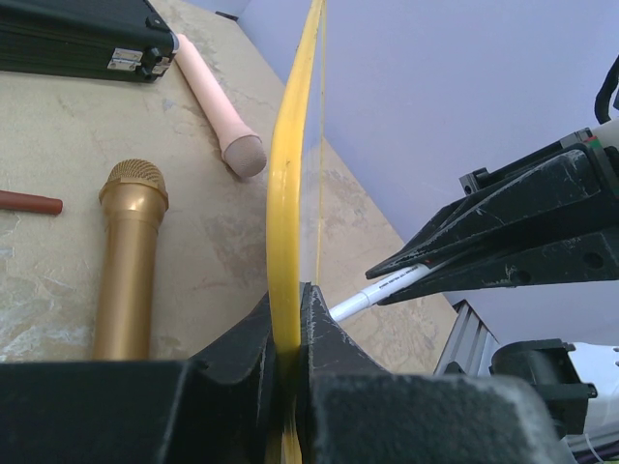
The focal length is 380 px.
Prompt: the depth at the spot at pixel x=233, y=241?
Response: Close to 0.380 m.

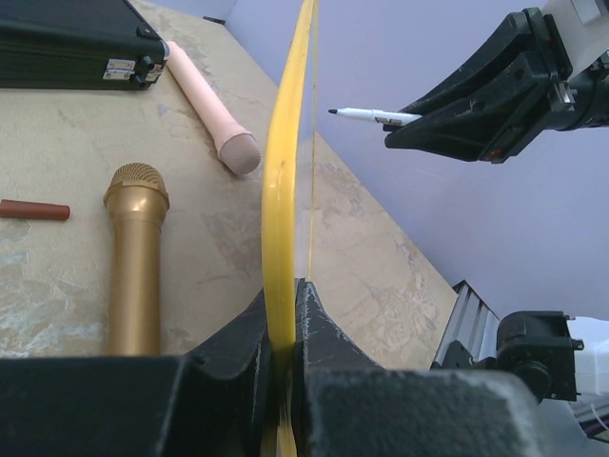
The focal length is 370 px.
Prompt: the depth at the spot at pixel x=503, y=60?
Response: Close to 0.261 m.

